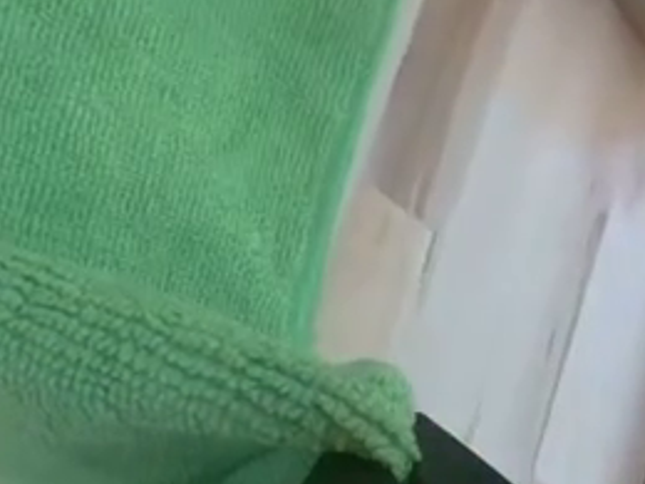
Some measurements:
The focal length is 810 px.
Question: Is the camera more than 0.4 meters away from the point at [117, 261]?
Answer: no

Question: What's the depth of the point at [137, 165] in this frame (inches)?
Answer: approx. 7.2 inches

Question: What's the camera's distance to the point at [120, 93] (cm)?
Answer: approx. 18.2 centimeters

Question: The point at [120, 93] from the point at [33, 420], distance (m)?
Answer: approx. 0.087 meters

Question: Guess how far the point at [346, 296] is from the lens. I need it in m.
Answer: approx. 0.238 meters

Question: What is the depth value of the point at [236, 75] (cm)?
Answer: approx. 20.3 centimeters

